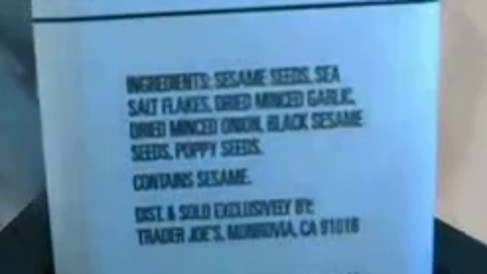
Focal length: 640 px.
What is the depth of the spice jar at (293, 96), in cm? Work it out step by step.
True size: about 4.5 cm
Endpoints: (40, 96), (436, 96)
Size in pixels = 436 - 40 = 396 px
Depth = focal length * true size / size in pixels = 640 * 4.5 / 396 = 7.3 cm
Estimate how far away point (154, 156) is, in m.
0.069
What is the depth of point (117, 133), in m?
0.069
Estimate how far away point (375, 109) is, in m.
0.069
